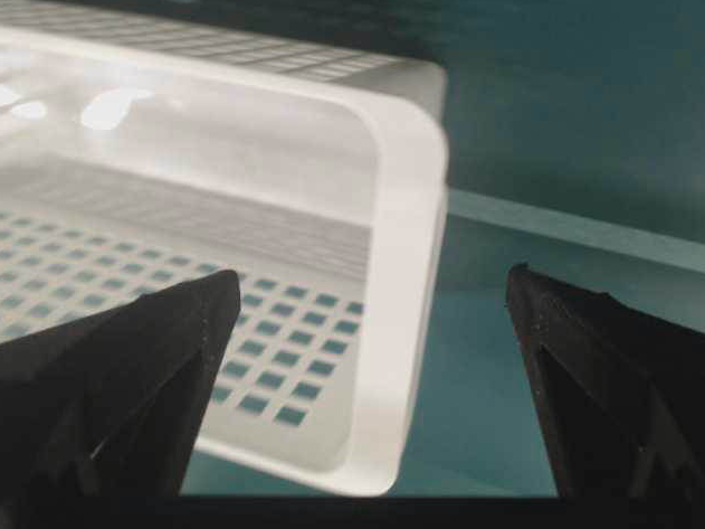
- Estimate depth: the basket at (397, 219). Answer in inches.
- 7.4 inches
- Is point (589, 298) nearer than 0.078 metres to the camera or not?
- no
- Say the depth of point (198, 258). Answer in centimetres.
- 35.8 centimetres
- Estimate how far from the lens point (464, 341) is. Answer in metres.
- 0.342 metres
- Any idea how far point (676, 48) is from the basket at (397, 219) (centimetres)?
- 14.9 centimetres
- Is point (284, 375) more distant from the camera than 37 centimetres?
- no
